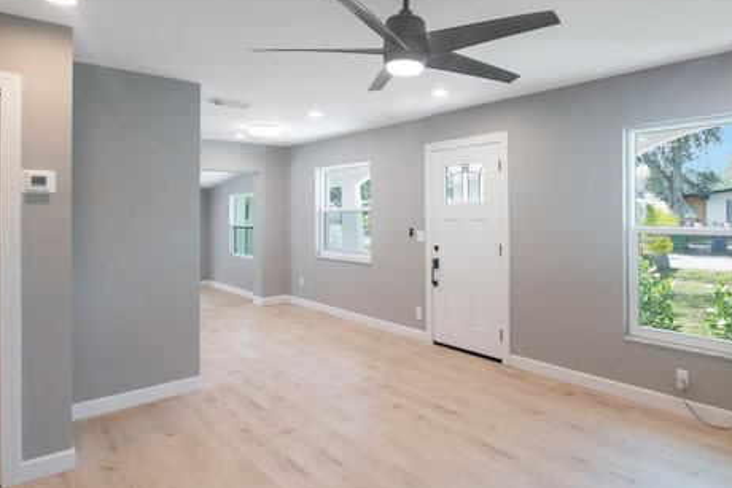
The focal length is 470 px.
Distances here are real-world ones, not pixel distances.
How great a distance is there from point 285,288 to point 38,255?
15.7 ft

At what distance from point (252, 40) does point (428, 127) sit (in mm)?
2556

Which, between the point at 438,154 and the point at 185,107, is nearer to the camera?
the point at 185,107

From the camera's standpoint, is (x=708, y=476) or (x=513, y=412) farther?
(x=513, y=412)

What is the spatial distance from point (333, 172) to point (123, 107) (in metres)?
3.41

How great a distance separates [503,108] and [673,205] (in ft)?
5.69

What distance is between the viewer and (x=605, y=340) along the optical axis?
3561 millimetres

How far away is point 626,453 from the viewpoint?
268 centimetres

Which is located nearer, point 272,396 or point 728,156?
point 728,156

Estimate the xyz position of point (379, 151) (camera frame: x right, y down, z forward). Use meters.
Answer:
(0.19, -1.14, 5.72)

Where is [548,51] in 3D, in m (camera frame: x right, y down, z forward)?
(1.20, -1.27, 2.90)

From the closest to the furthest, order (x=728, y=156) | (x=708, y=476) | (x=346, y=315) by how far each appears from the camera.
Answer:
(x=708, y=476) → (x=728, y=156) → (x=346, y=315)

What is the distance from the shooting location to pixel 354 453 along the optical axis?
2880 mm

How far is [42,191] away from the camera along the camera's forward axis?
272cm

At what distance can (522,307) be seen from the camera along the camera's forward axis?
4.19m

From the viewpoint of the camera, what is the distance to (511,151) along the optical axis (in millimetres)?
4213

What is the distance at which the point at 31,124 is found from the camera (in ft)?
8.87

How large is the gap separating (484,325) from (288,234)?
3812 millimetres

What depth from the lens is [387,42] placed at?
1882 mm

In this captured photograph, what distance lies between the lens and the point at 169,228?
3.87 meters

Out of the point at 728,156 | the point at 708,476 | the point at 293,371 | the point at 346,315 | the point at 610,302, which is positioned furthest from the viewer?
the point at 346,315

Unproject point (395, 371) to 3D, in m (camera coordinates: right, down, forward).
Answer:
(0.29, 1.13, 4.30)

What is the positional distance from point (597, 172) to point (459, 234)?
5.15ft
